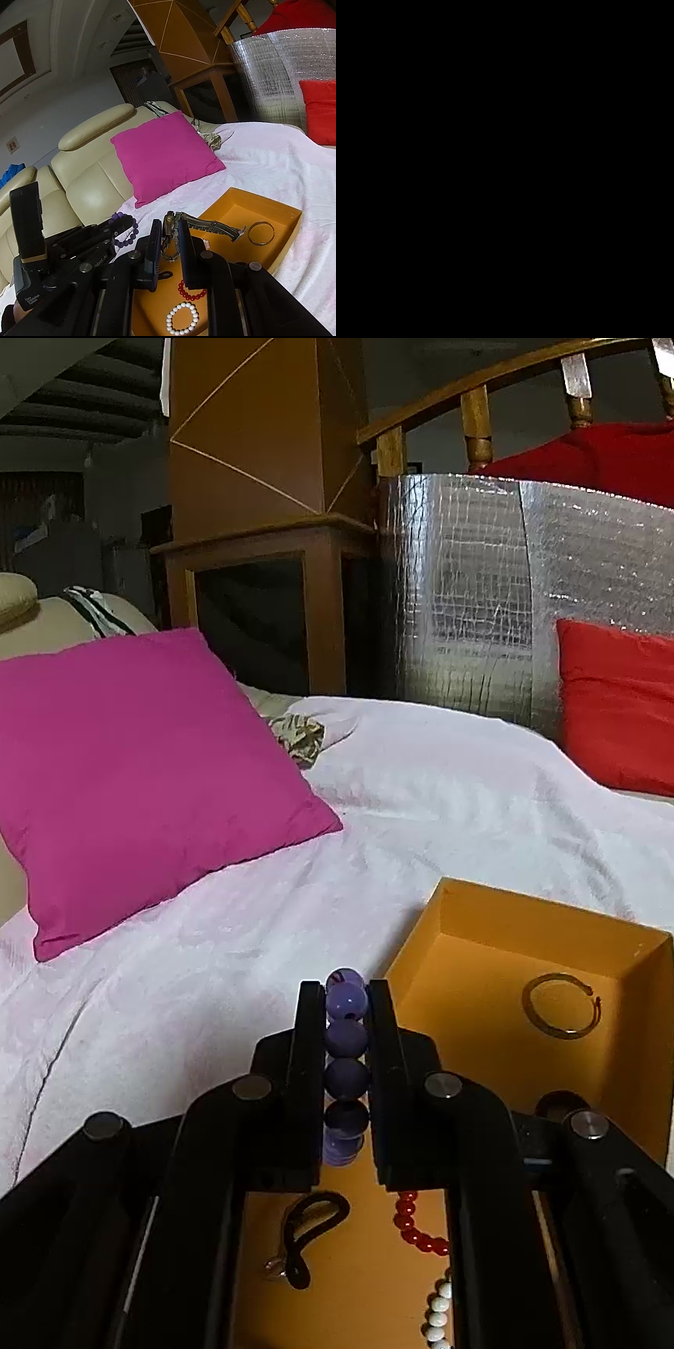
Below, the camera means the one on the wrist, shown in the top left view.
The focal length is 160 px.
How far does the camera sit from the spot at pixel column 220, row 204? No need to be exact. approximately 37 cm
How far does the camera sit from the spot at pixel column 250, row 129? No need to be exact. approximately 67 cm
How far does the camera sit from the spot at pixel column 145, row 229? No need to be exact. approximately 48 cm
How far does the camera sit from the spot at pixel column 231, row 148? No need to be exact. approximately 68 cm
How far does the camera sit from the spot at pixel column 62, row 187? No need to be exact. approximately 82 cm
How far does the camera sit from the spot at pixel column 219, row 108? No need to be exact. approximately 97 cm
